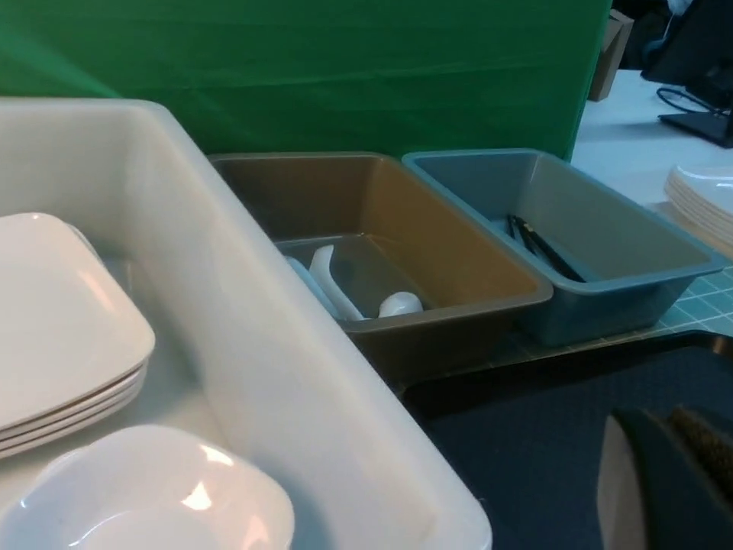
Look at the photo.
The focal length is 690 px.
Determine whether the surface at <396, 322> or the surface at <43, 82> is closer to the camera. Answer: The surface at <396, 322>.
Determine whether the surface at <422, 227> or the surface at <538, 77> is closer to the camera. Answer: The surface at <422, 227>.
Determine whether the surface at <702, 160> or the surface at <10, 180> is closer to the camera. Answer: The surface at <10, 180>.
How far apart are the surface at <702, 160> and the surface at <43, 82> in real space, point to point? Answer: 105.4 cm.
